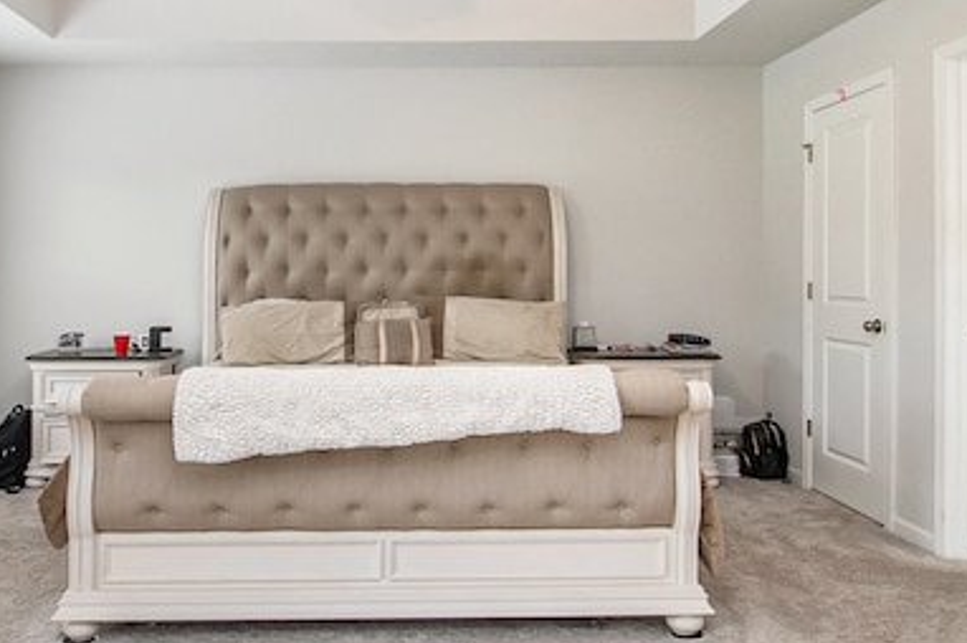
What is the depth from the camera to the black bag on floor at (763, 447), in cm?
464.1
